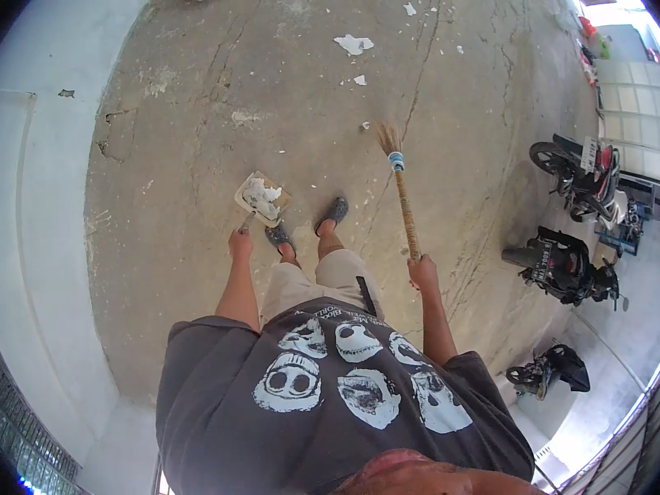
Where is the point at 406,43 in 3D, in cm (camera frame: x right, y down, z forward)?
(47.7, -128.4, 115.7)

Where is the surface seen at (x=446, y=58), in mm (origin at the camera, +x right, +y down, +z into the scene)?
(767, -1256, 1199)

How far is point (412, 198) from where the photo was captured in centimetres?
146.4

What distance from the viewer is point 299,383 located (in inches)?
10.33

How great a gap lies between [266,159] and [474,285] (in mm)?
1749

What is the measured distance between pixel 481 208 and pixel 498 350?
5.333ft

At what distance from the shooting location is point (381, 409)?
252mm

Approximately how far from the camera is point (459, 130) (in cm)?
137.1

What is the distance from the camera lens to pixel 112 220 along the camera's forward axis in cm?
115.9

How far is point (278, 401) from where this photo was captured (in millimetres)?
232

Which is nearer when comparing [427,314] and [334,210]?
[427,314]

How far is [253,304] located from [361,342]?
25.6cm

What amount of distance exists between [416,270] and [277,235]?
910 millimetres

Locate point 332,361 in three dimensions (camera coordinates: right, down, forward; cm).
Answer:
(0.3, 16.7, 34.7)

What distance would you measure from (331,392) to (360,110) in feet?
4.557

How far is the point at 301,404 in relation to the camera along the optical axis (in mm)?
232

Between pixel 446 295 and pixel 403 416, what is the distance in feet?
5.623

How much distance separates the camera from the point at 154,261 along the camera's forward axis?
127.8 centimetres

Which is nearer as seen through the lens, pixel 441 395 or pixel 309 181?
pixel 441 395

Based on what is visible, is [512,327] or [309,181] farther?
[512,327]

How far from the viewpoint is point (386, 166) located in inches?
54.83

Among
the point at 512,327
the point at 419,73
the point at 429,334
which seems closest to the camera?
the point at 429,334

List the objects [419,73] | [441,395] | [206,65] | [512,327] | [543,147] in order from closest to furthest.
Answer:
[441,395], [206,65], [419,73], [543,147], [512,327]
